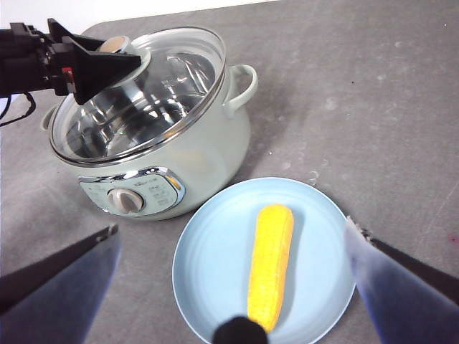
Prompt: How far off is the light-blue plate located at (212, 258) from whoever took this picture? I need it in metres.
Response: 0.380 m from the camera.

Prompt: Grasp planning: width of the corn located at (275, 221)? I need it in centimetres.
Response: Just about 3.4 cm.

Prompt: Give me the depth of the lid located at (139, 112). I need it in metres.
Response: 0.507 m from the camera.

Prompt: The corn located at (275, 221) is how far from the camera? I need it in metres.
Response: That's 0.347 m.

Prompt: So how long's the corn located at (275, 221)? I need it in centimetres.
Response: Around 12.3 cm long.

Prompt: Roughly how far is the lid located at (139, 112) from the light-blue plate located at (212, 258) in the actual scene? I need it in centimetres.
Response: Around 26.3 cm.

